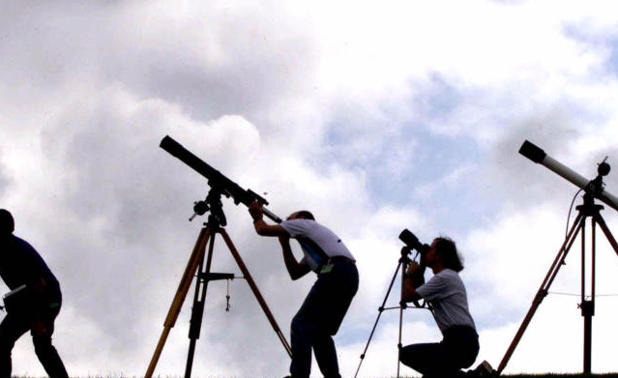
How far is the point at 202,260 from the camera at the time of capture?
43.4ft

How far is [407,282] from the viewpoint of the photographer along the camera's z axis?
40.0ft

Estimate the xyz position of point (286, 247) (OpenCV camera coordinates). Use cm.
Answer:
(-26, 70, 1245)

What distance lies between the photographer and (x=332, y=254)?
11.4 m

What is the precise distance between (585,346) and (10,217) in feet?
23.7

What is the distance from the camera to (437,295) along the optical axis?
1146 centimetres

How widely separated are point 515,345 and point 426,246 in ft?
5.32

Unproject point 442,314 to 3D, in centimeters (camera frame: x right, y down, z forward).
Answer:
(147, 139, 1146)

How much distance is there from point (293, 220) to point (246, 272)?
172cm

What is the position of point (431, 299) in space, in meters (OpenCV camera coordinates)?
(1.36, 1.22, 11.49)

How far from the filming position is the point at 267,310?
13.0 m

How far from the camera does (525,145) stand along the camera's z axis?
46.0 feet

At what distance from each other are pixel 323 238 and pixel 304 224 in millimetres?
262

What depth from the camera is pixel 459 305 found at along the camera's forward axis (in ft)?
37.6

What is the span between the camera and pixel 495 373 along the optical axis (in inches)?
473

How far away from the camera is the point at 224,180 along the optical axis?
43.3 ft

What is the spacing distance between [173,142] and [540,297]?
5.01 m
